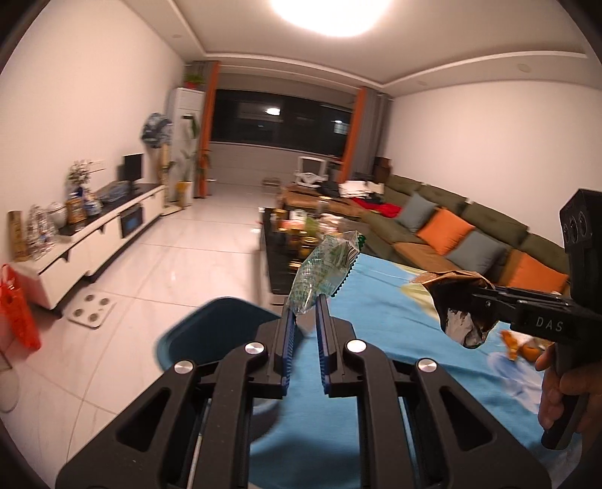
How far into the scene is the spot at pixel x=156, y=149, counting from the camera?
2.54 meters
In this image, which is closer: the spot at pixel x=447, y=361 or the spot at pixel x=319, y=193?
the spot at pixel x=447, y=361
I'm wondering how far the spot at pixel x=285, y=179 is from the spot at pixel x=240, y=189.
0.96 meters
